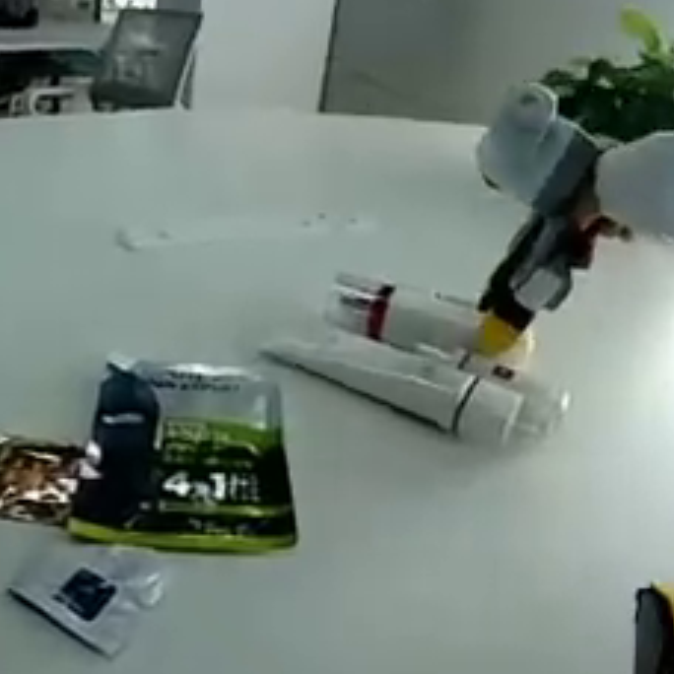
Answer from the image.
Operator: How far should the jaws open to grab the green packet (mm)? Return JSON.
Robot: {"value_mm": 114}
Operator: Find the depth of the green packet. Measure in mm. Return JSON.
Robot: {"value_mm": 345}
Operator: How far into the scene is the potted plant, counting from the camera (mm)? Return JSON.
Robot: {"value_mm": 877}
